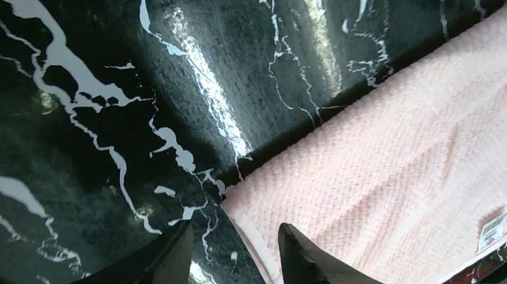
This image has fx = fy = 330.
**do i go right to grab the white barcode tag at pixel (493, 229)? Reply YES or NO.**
YES

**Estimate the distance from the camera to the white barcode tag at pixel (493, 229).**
31.2 cm.

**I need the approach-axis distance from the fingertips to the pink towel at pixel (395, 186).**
Approx. 6.6 cm.

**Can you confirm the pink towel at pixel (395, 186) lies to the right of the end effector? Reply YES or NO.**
YES

